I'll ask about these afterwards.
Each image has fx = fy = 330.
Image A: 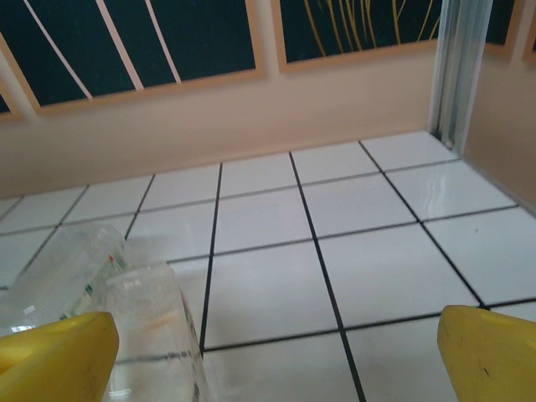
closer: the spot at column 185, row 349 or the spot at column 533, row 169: The spot at column 185, row 349
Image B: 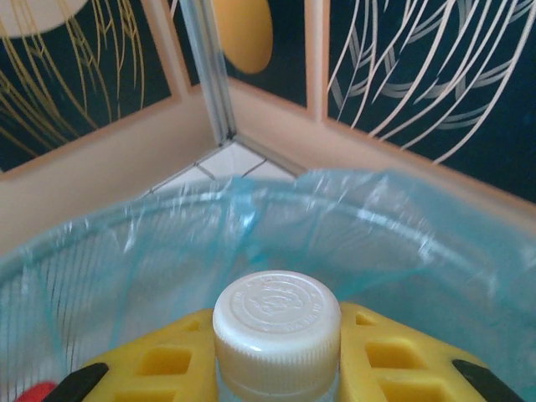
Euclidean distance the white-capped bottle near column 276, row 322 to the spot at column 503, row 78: 14 inches
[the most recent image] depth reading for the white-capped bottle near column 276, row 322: 3 inches
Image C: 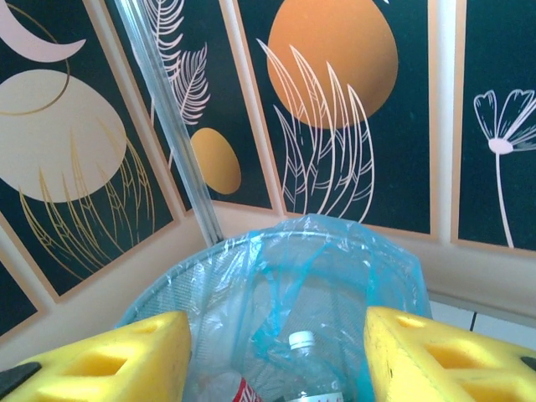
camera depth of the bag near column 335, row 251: 13 inches
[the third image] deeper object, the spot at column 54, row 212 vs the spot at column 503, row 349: The spot at column 54, row 212
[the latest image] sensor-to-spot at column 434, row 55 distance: 17 inches
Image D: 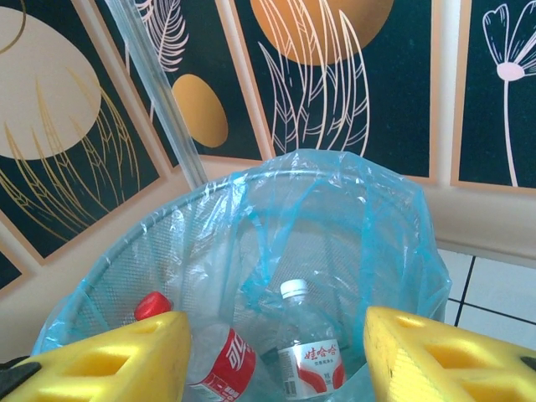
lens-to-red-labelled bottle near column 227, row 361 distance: 12 inches
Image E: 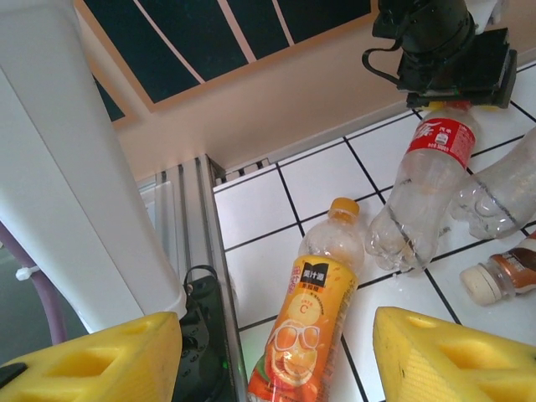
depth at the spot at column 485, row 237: 13 inches
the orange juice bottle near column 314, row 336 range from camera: 10 inches
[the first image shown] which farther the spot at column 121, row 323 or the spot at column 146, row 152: The spot at column 146, row 152
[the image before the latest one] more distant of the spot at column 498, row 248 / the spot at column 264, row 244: The spot at column 498, row 248
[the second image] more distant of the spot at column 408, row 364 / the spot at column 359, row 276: The spot at column 359, row 276
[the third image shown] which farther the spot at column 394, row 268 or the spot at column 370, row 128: The spot at column 370, row 128
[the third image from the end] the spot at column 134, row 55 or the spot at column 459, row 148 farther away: The spot at column 134, row 55
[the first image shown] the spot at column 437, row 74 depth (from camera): 18 inches
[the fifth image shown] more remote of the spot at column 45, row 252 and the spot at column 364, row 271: The spot at column 364, row 271
